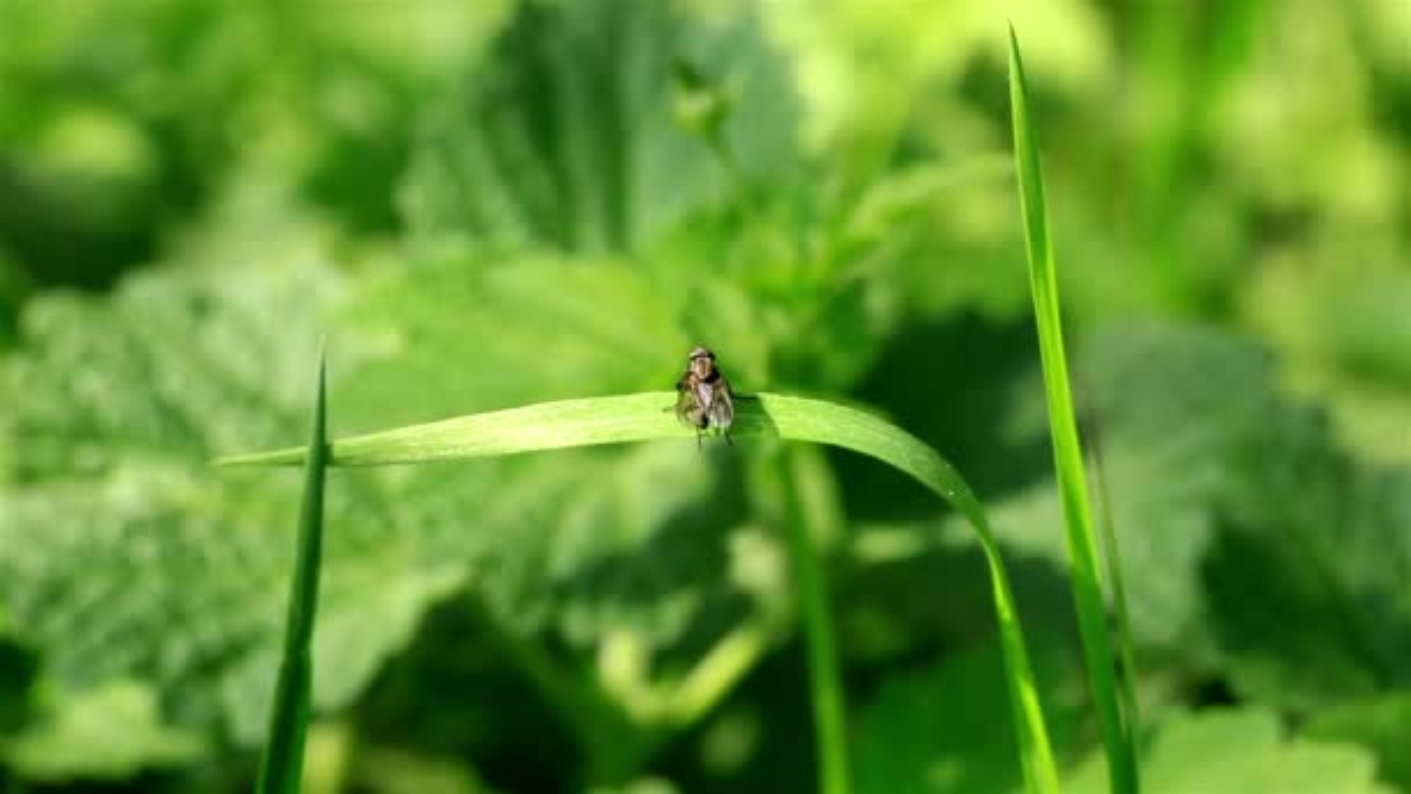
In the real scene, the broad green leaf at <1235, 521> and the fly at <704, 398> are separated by 2.7 in, point to point.
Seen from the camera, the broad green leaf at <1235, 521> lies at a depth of 8.5 in.
